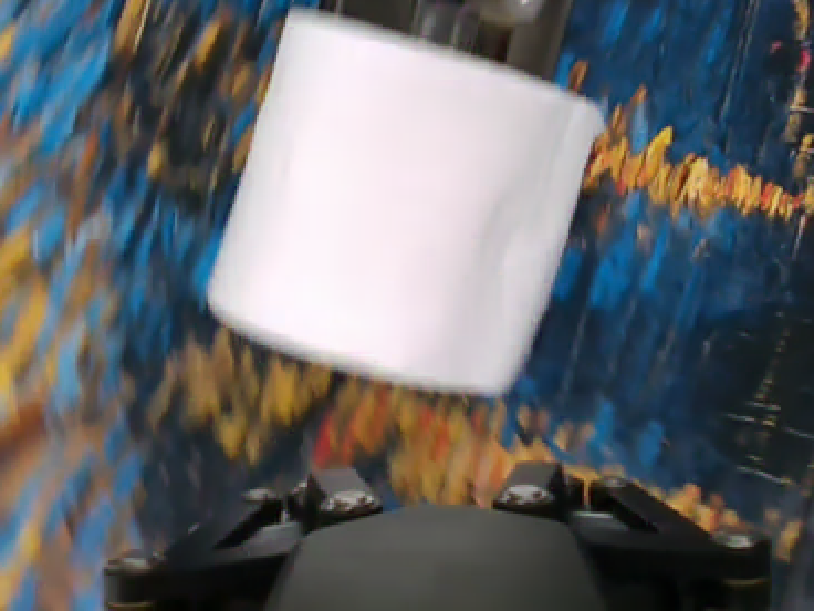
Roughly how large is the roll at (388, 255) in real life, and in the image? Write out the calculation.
Real span ≈ 10.7 cm
Opposite edges: (353, 372), (451, 50)
Span in the image = √((451 − 353)² + (372 − 50)²) = 337 px
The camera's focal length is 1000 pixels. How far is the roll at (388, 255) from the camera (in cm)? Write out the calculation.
Depth = focal length × real span / span in the image = 1000 × 10.7 / 337 = 31.8 cm
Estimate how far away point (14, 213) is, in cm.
43.9
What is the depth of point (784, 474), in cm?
42.7
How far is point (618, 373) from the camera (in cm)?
42.8
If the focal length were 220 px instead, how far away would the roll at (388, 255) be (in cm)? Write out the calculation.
Depth = focal length × real span / span in the image = 220 × 10.7 / 337 = 7.0 cm
